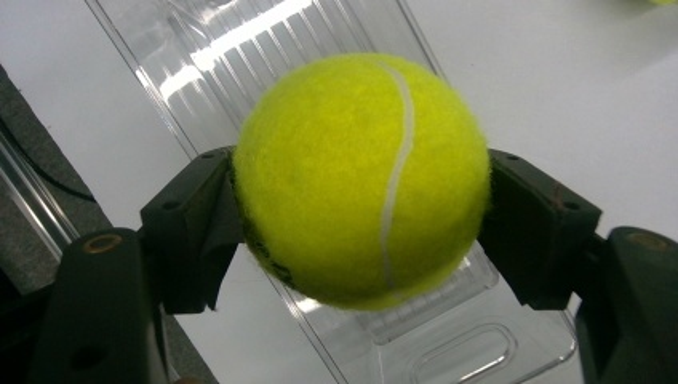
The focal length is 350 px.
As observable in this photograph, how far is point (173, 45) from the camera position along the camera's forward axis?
0.20 metres

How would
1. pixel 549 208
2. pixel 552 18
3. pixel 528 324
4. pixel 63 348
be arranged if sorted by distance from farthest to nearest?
pixel 528 324 > pixel 552 18 > pixel 549 208 > pixel 63 348

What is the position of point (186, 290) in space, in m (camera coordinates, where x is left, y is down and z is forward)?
(0.034, 0.022, 0.077)

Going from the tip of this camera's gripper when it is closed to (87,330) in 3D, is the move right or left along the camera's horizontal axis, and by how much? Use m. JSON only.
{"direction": "left", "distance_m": 0.043}

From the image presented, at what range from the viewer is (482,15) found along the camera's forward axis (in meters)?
0.19

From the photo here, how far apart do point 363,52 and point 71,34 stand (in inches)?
6.60

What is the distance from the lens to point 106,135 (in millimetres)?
207

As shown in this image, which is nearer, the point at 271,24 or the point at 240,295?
the point at 271,24

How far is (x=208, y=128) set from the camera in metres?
0.20

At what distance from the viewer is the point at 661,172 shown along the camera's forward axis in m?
0.20

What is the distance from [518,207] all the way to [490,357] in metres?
0.19

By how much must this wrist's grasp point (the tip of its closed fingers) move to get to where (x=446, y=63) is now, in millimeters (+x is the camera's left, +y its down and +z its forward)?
(-56, -68, 88)

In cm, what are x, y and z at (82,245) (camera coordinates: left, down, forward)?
(5.2, 1.1, 7.0)

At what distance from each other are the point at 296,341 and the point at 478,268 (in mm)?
127

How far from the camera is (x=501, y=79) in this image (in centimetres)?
19.7

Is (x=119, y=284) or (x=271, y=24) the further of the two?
(x=271, y=24)

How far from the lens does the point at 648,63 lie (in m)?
0.20

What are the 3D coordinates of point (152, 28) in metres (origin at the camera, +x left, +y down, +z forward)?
(0.106, -0.093, 0.195)

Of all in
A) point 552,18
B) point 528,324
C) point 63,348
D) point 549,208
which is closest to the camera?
point 63,348

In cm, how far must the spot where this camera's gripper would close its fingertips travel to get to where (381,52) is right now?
11.6

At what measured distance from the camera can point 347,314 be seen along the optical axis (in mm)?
224

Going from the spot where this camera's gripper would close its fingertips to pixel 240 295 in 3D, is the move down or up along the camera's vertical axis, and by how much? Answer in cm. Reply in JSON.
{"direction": "down", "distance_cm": 7.1}

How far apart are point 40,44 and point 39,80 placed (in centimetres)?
2.1

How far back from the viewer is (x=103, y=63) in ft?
0.66

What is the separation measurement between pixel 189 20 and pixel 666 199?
29.9 cm

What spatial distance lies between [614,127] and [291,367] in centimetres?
25.0

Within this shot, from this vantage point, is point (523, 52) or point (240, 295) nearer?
point (523, 52)
